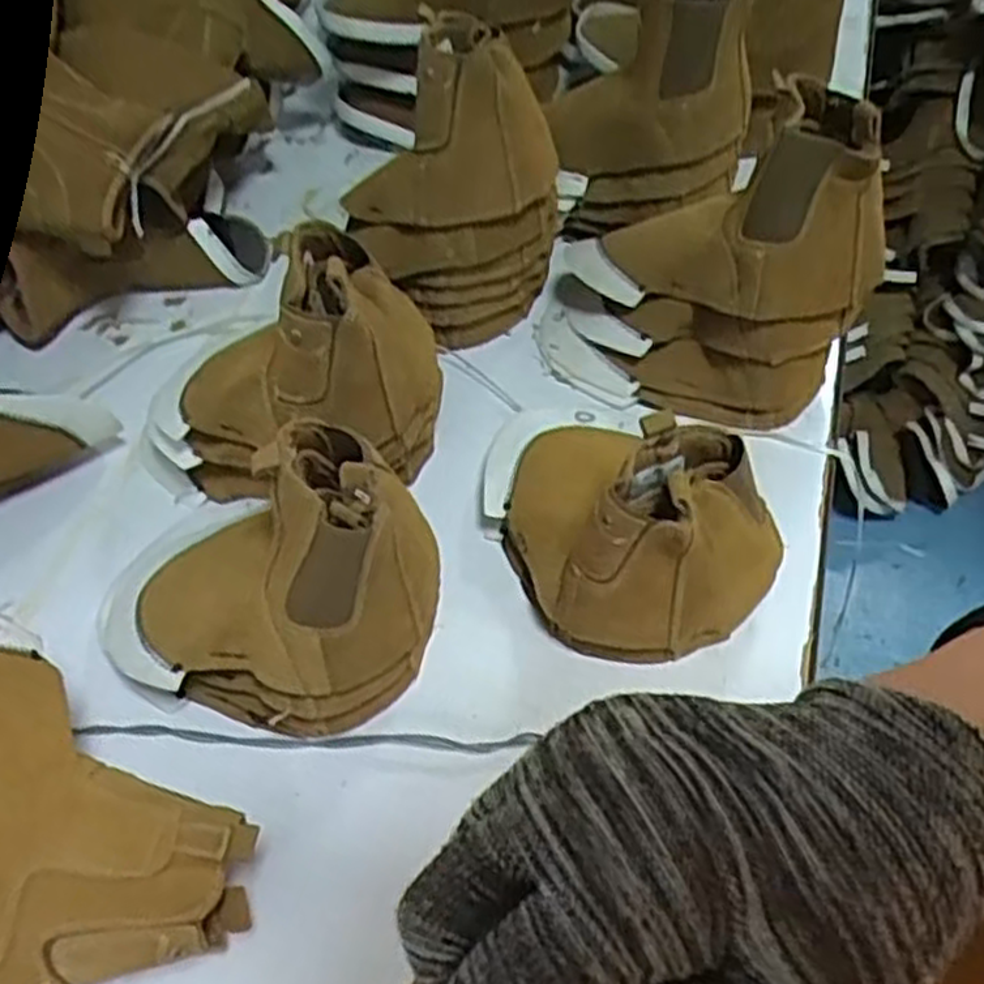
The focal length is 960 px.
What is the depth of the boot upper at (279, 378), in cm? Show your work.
Edges: (385, 274), (207, 497)
Real size ≈ 21.7 cm
Size in pixels = √((385 - 207)² + (497 - 274)²) = 285 px
Distance from the camera = focal length · real size / size in pixels = 960 · 21.7 / 285 = 73.1 cm
